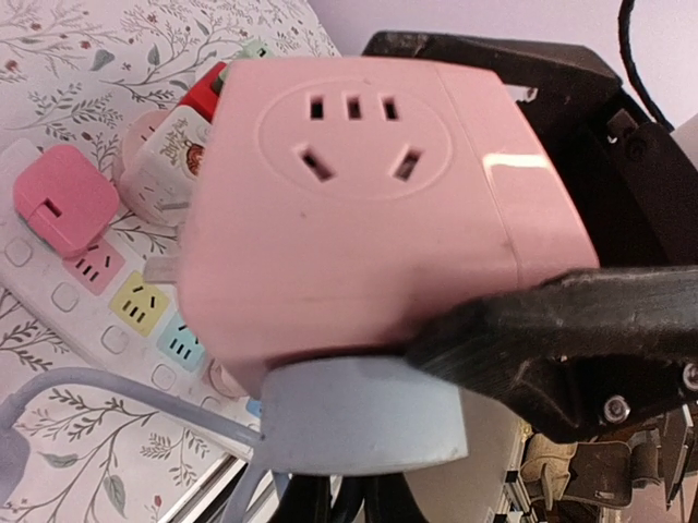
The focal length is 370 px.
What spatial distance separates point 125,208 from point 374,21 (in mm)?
575

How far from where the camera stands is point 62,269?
185 mm

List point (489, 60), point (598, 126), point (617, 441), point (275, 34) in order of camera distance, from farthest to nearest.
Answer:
point (617, 441), point (275, 34), point (598, 126), point (489, 60)

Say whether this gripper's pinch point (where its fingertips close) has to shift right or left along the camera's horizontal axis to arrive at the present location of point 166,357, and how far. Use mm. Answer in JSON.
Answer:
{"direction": "left", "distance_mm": 122}

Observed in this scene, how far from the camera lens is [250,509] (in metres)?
0.255

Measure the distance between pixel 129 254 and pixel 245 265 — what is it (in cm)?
22.6

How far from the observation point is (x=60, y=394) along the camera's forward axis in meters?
0.183

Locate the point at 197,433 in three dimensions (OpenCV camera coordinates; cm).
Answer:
(-11.4, 13.6, 24.9)

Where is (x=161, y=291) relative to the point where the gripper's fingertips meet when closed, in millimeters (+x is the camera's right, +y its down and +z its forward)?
(-128, -28, 143)

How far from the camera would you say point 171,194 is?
22.0cm

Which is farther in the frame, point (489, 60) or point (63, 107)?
point (63, 107)

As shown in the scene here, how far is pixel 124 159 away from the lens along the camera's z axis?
23.8cm

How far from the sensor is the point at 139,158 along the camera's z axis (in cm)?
20.1

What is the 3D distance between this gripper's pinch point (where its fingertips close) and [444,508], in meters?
0.503

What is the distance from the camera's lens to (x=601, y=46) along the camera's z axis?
1.463ft

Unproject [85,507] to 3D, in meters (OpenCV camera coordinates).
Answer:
(-0.173, 0.167, 0.165)

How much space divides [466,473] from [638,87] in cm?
60.2

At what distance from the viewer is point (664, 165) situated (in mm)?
72

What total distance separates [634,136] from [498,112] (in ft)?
0.190

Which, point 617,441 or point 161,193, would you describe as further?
point 617,441

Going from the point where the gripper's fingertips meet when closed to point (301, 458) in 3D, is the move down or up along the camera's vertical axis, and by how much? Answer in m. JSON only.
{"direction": "up", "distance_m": 0.024}

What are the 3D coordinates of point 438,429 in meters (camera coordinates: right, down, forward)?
(0.014, 0.026, 0.050)

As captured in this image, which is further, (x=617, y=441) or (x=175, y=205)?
(x=617, y=441)

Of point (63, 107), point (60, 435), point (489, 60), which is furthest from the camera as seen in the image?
point (63, 107)

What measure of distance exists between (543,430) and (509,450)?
2.585 feet

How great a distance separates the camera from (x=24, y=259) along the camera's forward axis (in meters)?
0.166

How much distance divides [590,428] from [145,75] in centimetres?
40.5
